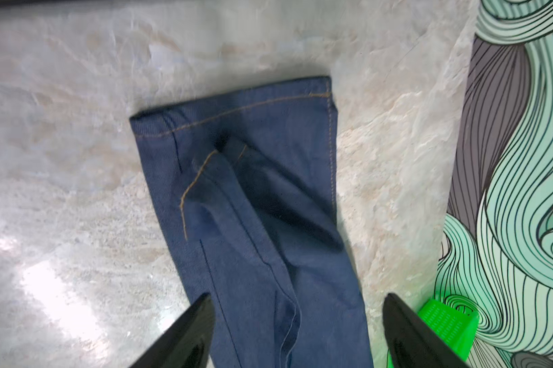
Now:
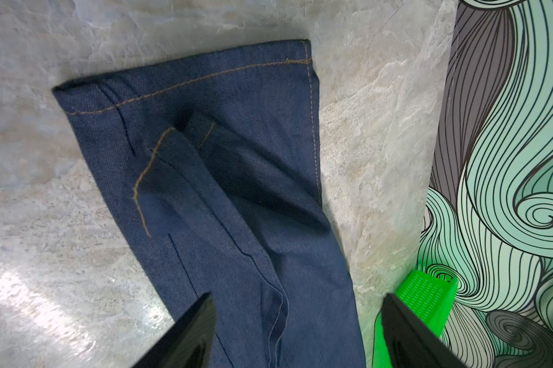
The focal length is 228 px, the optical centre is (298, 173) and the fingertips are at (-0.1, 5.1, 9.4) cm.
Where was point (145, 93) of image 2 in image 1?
[195, 121]
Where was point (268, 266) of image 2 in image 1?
[285, 276]
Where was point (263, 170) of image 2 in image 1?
[284, 188]
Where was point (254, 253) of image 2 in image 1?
[273, 262]
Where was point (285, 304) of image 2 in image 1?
[297, 316]
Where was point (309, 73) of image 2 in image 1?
[329, 105]
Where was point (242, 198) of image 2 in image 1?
[265, 212]
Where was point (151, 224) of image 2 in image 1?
[190, 229]
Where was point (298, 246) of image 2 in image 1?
[312, 260]
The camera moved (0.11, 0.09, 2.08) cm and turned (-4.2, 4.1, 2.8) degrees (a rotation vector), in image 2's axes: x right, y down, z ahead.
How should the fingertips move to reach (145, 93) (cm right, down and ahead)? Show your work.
Same point in image 1: (195, 121)
Lens distortion: small
Corrected for the turn = (195, 121) rotated by (4.2, -4.1, -2.8) degrees = (169, 107)
Shift in x = 169 - 145 = 24 px
Pixels from centre = 169 - 298 = -129 px
Depth = (focal length × move right - pixels from centre × move ahead) / shift = (228 × 0.11 - (-129) × 2.08) / 24 = (25.08 - (-268.32)) / 24 = 293.4 / 24 = 12.2 cm
Right of the camera ≈ -8.2 cm
Down from the camera ≈ -4.1 cm
Offset = (right, down, depth) - fingertips = (-8.2, -4.1, 12.2) - (-0.1, 5.1, 9.4) = (-8.1, -9.2, 2.8) cm
If I closed now, would that point be between the fingertips? no
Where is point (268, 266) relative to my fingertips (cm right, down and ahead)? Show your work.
Same point in image 1: (285, 276)
Lens distortion: small
Corrected for the turn = (285, 276) rotated by (4.2, -4.1, -2.8) degrees = (274, 258)
Shift in y = 258 - 266 = -8 px, too small to triangulate
Depth by eye ≈ 17.4 cm
Right of the camera ≈ -2.3 cm
Down from the camera ≈ 6.7 cm
Offset = (right, down, depth) - fingertips = (-2.3, 6.7, 17.4) - (-0.1, 5.1, 9.4) = (-2.2, 1.6, 8.0) cm
If I closed now, would that point be between the fingertips? no
